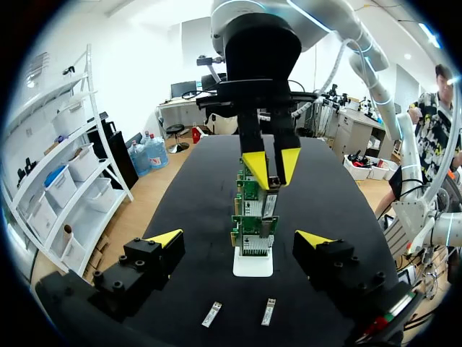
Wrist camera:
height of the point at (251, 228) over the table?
4.9 inches

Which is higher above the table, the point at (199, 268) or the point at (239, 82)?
the point at (239, 82)

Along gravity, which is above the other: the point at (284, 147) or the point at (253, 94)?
the point at (253, 94)

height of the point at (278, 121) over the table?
10.5 inches

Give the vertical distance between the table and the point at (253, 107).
11.1 inches

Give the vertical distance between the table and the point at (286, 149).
9.7 inches

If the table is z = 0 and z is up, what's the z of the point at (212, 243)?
0.0 inches

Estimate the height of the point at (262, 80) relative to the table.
12.2 inches

